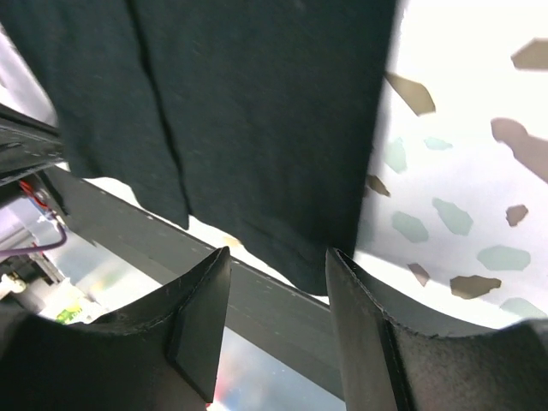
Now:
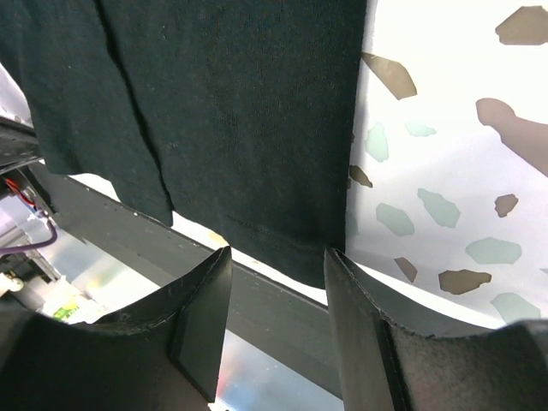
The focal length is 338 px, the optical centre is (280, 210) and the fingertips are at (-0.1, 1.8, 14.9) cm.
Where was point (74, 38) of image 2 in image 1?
[107, 50]
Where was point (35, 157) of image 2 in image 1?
[60, 160]
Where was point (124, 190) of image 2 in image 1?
[143, 194]
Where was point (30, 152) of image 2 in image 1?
[57, 154]
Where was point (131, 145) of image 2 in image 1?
[153, 151]
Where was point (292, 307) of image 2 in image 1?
[303, 311]
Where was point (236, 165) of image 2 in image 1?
[257, 173]
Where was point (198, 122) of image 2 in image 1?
[223, 132]
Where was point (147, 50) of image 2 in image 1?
[179, 63]
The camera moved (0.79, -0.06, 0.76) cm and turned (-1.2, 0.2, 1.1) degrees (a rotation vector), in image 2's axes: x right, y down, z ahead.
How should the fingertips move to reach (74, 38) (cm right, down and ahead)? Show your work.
Match in image 1: (107, 50)
Lens distortion: small
With the camera's turn undone = (107, 50) rotated by (1.2, -0.2, -1.1) degrees = (101, 44)
Shift in x = 101 - 74 = 27 px
Pixels from centre = 101 - 280 = -179 px
Depth = (focal length × move right - pixels from centre × move ahead) / shift = (338 × 0.79 - (-179) × 0.76) / 27 = (267.02 - (-136.04)) / 27 = 403.06 / 27 = 14.9 cm
Right of the camera ≈ -9.2 cm
Down from the camera ≈ -7.7 cm
From the fingertips = (right, down, depth) - fingertips = (-9.2, -7.7, 14.9) - (-0.1, 1.8, 14.9) = (-9.1, -9.5, 0.0) cm
Between the fingers? no
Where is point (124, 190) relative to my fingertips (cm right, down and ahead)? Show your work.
Match in image 1: (143, 194)
Lens distortion: small
With the camera's turn undone = (143, 194) rotated by (1.2, -0.2, -1.1) degrees = (141, 190)
Shift in x = 141 - 124 = 17 px
Pixels from centre = 141 - 280 = -139 px
Depth = (focal length × move right - pixels from centre × move ahead) / shift = (338 × 0.79 - (-139) × 0.76) / 17 = (267.02 - (-105.64)) / 17 = 372.66 / 17 = 21.9 cm
Right of the camera = (x - centre x) × depth / focal length = (124 - 280) × 21.9 / 338 = -10.1 cm
Down from the camera = (y - centre y) × depth / focal length = (190 - 210) × 21.9 / 338 = -1.3 cm
From the fingertips = (right, down, depth) - fingertips = (-10.1, -1.3, 21.9) - (-0.1, 1.8, 14.9) = (-10.0, -3.1, 7.0) cm
Between the fingers? no
